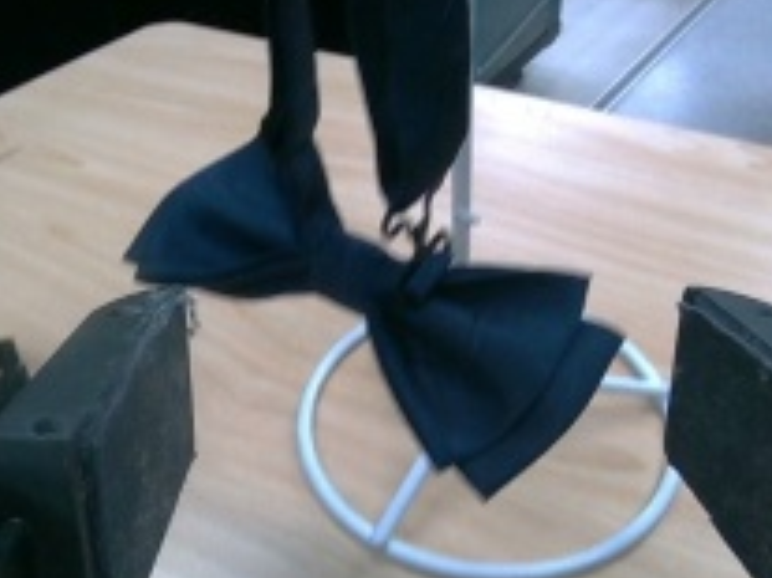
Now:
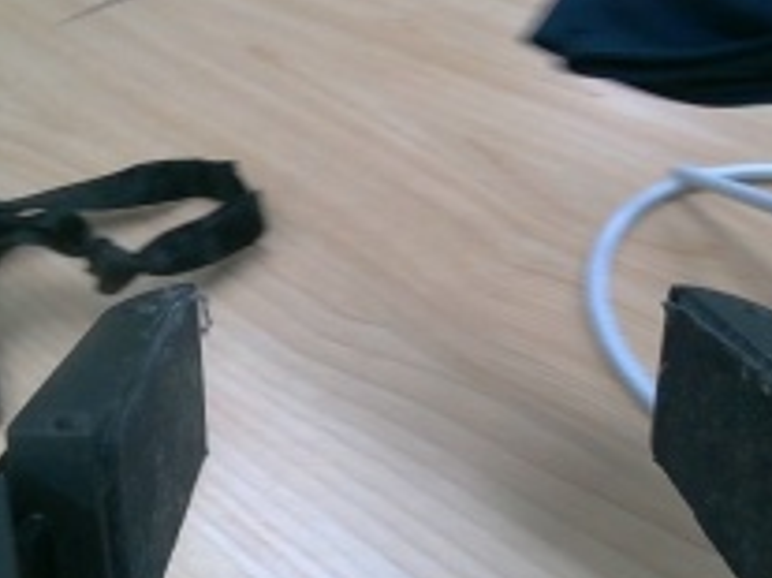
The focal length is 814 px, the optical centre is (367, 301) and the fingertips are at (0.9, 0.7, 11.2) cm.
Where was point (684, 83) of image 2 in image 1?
[231, 287]
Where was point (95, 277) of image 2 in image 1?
out of view
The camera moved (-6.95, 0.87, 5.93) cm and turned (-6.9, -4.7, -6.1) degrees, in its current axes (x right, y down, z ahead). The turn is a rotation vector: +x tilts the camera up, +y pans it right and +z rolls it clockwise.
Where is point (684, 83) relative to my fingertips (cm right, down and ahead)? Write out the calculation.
In image 1: (231, 287)
Lens distortion: small
Corrected for the turn = (231, 287) rotated by (6.9, 4.7, 6.1) degrees = (305, 178)
Parallax in x = 305 - 684 = -379 px
Pixels from centre = 305 - 367 = -62 px
Depth = (focal length · move right - pixels from centre · move ahead) / parallax = (814 · (-6.95) - (-62) · 5.93) / (-379) = (-5657.3 - (-367.66)) / (-379) = -5289.64 / (-379) = 14.0 cm
Right of the camera = (x - centre x) · depth / focal length = (684 - 367) · 14.0 / 814 = 5.5 cm
Down from the camera = (y - centre y) · depth / focal length = (83 - 301) · 14.0 / 814 = -3.7 cm
From the fingertips = (right, down, depth) - fingertips = (5.5, -3.7, 14.0) - (0.9, 0.7, 11.2) = (4.6, -4.4, 2.8) cm
If I closed now, would that point be between the fingertips? no
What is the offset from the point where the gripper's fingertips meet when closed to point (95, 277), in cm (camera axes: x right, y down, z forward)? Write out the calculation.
In image 1: out of view, so can't triangulate
Depth ≈ 23.7 cm
Right of the camera = (x - centre x) · depth / focal length = (95 - 367) · 23.7 / 814 = -7.9 cm
Down from the camera = (y - centre y) · depth / focal length = (277 - 301) · 23.7 / 814 = -0.7 cm
From the fingertips = (right, down, depth) - fingertips = (-7.9, -0.7, 23.7) - (0.9, 0.7, 11.2) = (-8.8, -1.4, 12.5) cm
If I closed now, would that point be between the fingertips? no
